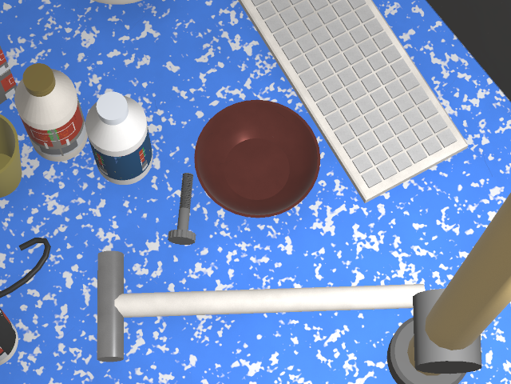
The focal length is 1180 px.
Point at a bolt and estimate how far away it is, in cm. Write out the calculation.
Position in the image: (184, 214)
Opposite edges: (181, 183), (181, 244)
Apparent span = 244 - 183 = 61 px
True span ≈ 6.6 cm
Distance = focal length * true span / apparent span = 1180 * 6.6 / 61 = 127.7 cm
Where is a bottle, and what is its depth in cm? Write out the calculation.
Position in the image: (51, 113)
Opposite edges: (22, 121), (79, 102)
Apparent span = sqrt((79 - 22)^2 + (121 - 102)^2) = 60 px
True span ≈ 6.0 cm
Distance = focal length * true span / apparent span = 1180 * 6.0 / 60 = 118.0 cm
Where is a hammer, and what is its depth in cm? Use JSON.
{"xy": [223, 302], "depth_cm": 120.2}
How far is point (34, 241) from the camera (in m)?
1.24
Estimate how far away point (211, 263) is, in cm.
124.2
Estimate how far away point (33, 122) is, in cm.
117.9
